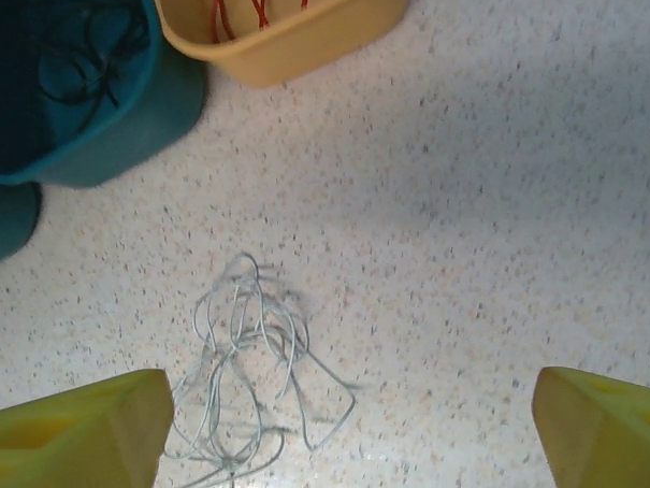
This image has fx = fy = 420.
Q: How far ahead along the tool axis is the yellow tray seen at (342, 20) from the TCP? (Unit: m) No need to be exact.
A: About 0.20 meters.
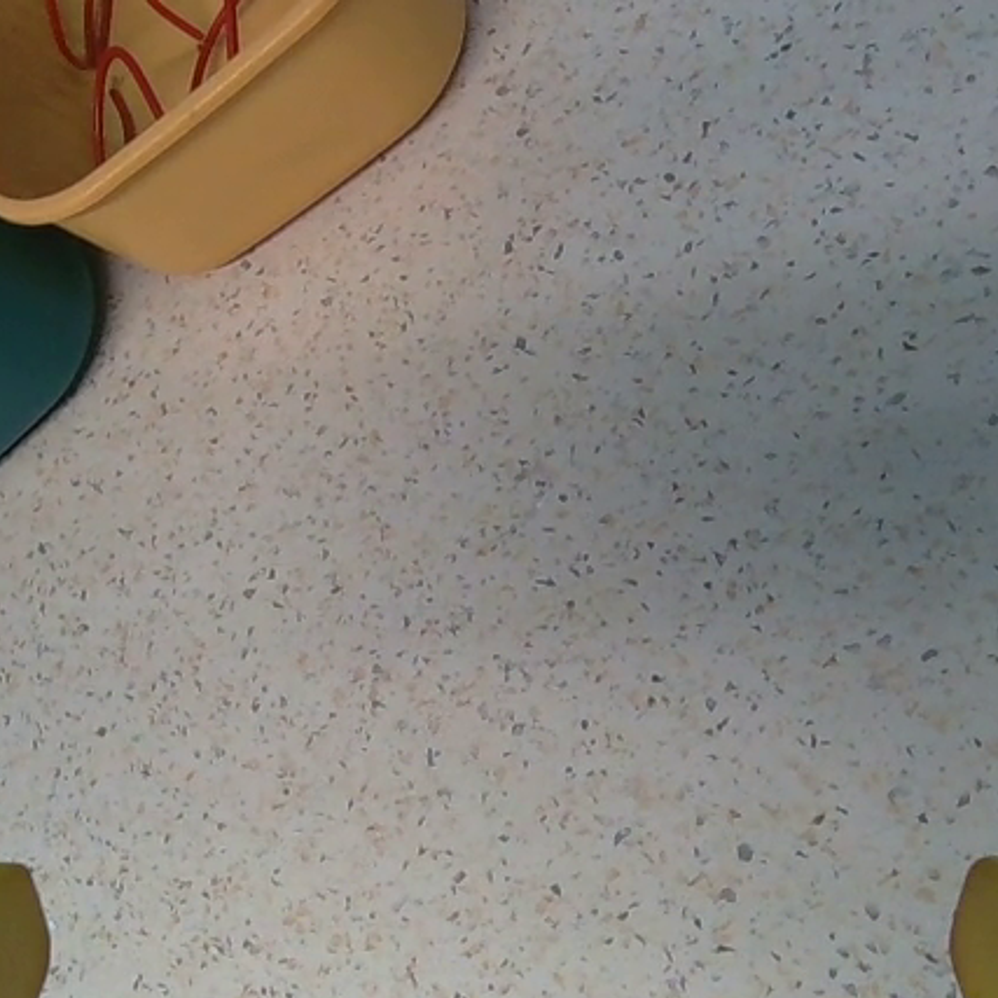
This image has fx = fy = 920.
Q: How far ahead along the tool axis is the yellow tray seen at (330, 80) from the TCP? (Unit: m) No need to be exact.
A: About 0.21 meters.
